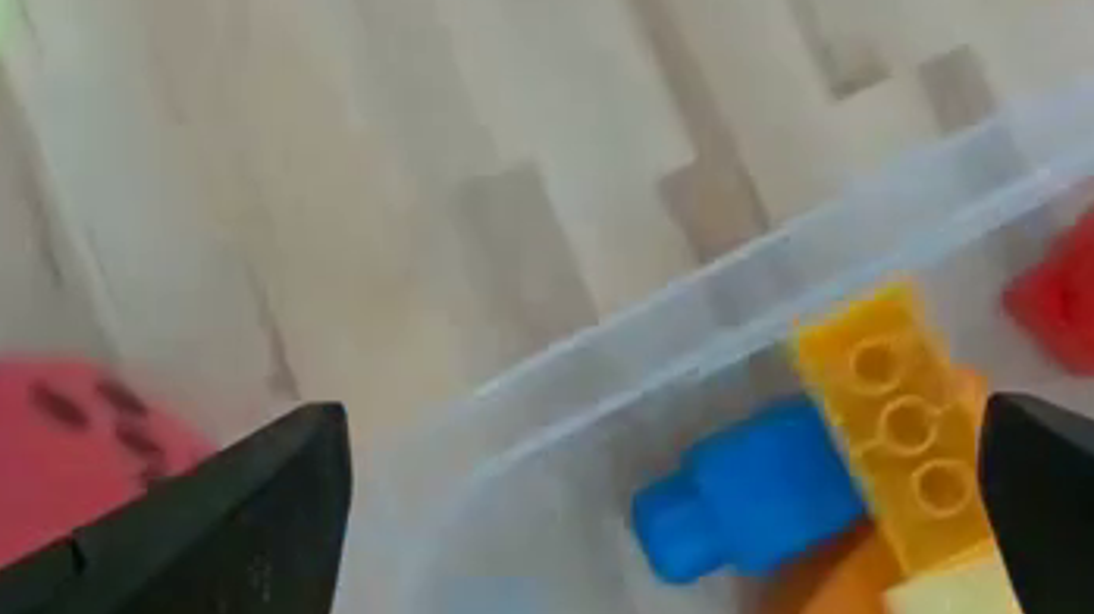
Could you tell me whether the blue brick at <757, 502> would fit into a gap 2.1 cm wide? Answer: No
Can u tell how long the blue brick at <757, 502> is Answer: About 5.4 cm
